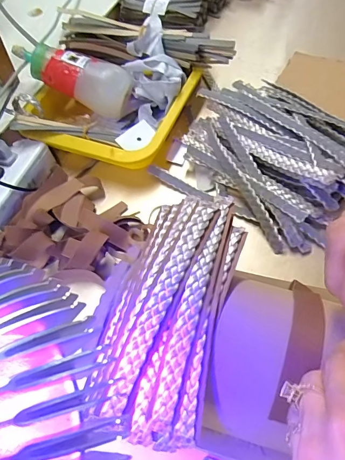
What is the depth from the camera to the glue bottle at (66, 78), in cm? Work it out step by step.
Edges: (11, 52), (131, 92)
True size parallel to the image plane ≈ 16.6 cm
Size in pixels = √((131 - 11)² + (92 - 52)²) = 126 px
Focal length ≈ 370 px
Distance from the camera = focal length · true size / size in pixels = 370 · 16.6 / 126 = 48.7 cm
